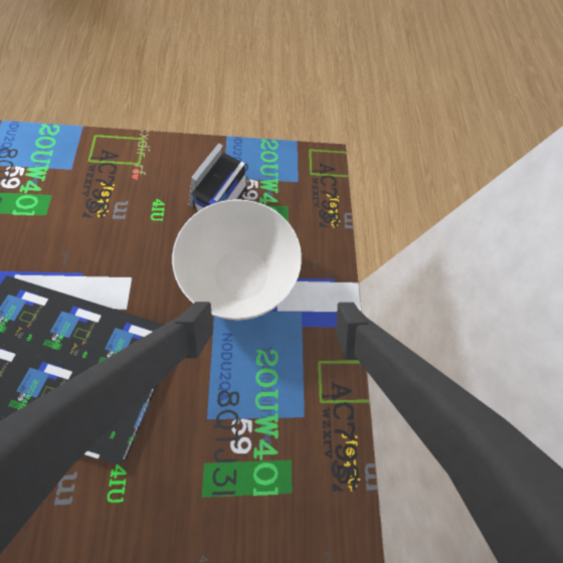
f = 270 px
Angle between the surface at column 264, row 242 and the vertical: 44°
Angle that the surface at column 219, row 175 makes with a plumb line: 90°
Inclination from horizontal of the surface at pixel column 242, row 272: 0°
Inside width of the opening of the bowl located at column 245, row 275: 5.5 inches
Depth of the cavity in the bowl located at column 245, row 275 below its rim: 2.6 inches
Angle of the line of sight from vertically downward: 18°
